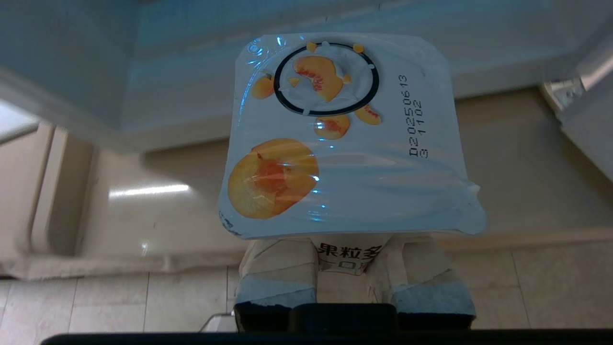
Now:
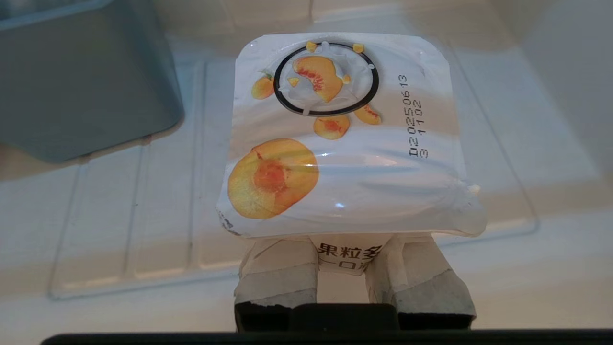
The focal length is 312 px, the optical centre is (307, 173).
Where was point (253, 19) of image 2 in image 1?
out of view
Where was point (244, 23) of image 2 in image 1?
out of view
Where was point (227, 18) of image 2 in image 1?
out of view
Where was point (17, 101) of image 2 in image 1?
out of view
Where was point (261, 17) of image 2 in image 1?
out of view
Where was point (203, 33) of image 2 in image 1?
out of view
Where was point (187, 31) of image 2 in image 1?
out of view
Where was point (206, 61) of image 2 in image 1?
out of view
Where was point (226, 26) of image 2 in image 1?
out of view
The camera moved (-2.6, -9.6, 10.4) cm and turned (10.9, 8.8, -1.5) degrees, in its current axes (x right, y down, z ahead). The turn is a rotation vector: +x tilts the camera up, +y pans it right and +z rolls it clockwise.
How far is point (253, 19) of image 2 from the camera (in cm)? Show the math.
Match in image 1: out of view, so can't triangulate
Estimated depth ≈ 36.0 cm
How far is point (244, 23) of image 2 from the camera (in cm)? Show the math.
Match in image 1: out of view, so can't triangulate
Estimated depth ≈ 35.6 cm
